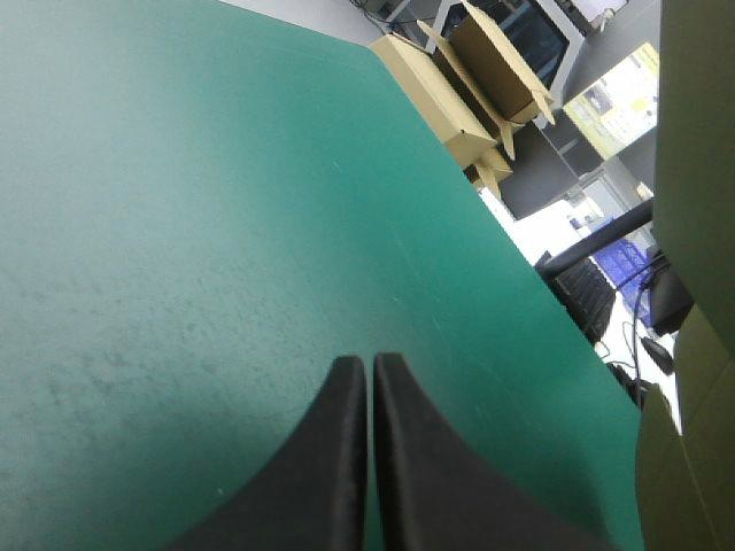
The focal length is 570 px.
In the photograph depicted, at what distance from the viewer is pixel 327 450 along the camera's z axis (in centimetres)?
8.1

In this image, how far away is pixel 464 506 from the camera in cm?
6.6

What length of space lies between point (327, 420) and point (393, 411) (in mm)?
11

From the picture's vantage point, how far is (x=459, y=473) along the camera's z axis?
0.075 metres

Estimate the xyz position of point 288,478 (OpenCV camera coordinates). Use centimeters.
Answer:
(-1.0, 3.0, 7.4)

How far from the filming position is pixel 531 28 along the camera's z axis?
54.18 inches

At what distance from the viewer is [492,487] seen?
0.238 feet

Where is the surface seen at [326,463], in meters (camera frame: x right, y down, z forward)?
(-0.005, 0.029, 0.077)

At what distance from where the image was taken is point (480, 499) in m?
0.068

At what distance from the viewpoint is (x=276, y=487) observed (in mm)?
72

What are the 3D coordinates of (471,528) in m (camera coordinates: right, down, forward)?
(0.012, 0.030, 0.061)

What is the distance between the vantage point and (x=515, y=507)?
0.067 m

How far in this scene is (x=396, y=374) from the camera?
0.107 meters
